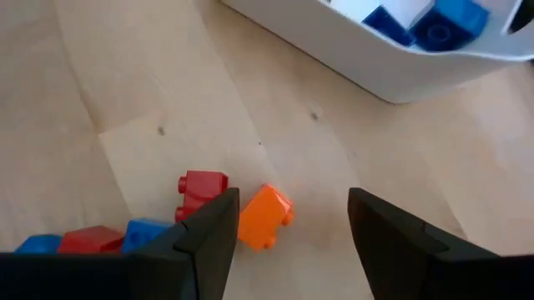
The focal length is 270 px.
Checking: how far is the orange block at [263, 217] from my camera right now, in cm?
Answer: Roughly 14.3 cm
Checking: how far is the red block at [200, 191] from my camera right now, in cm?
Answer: Roughly 14.3 cm
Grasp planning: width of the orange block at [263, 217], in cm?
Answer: Roughly 2.1 cm
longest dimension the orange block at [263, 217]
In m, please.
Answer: Roughly 0.033 m
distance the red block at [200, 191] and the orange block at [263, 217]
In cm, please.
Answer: Roughly 3.6 cm
